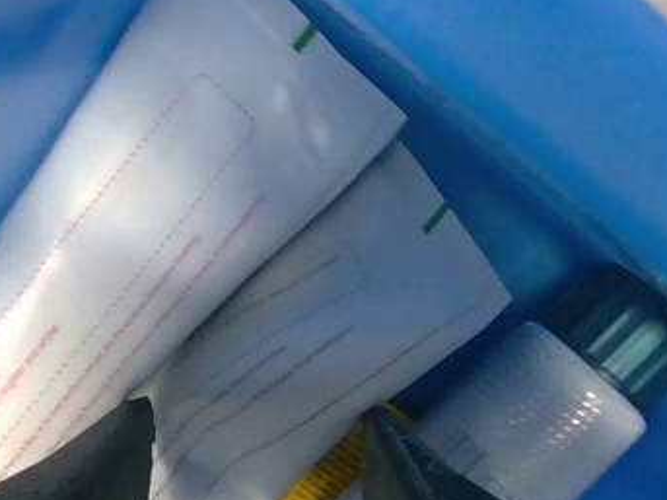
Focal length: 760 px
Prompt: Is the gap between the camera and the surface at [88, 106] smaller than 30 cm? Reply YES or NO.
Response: YES.

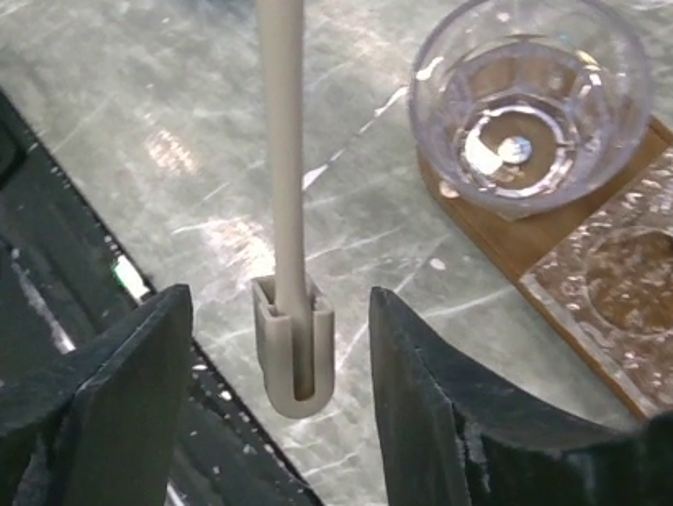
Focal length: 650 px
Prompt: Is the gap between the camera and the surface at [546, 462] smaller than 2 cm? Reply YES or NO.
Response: NO.

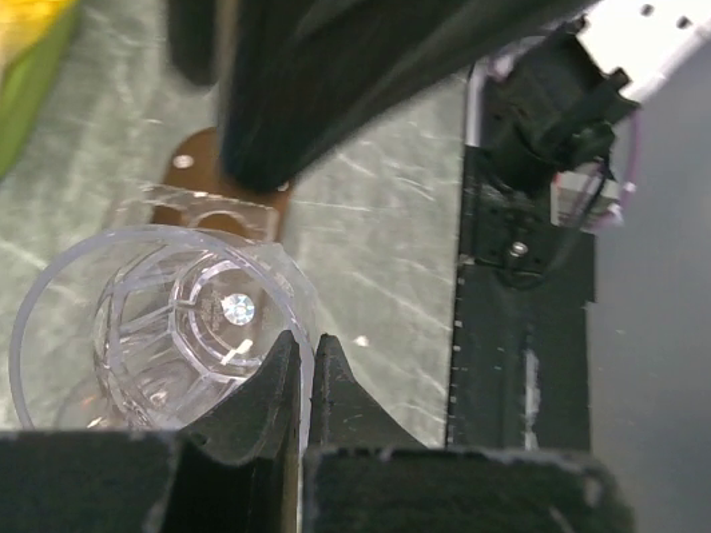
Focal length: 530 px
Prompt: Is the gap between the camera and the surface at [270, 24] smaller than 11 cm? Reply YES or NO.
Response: YES.

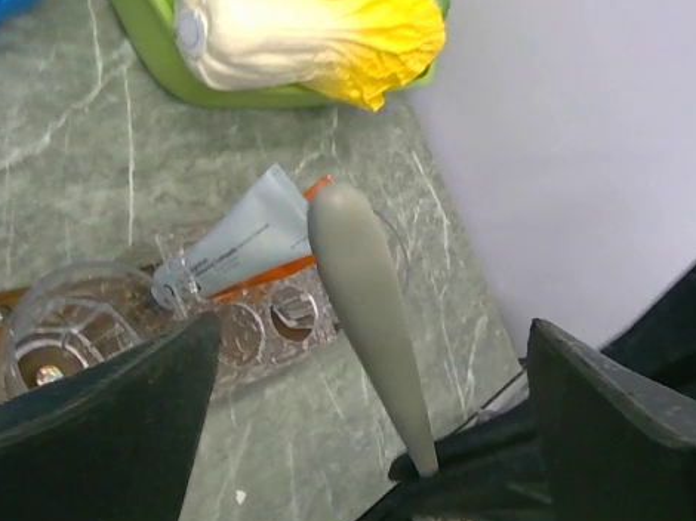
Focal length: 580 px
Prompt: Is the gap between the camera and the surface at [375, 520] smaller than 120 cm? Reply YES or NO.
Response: YES.

